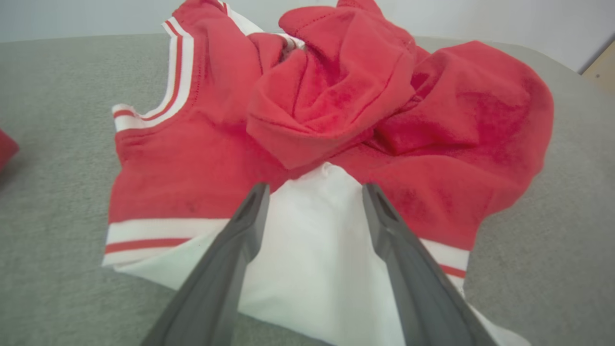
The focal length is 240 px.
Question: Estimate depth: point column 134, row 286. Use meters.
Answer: 0.098 meters.

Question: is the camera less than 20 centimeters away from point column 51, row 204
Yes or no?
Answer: Yes.

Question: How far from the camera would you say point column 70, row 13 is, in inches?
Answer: 13.2 inches.

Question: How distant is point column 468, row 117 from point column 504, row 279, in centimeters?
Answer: 10.7 centimeters.

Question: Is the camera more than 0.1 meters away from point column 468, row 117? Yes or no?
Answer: Yes.

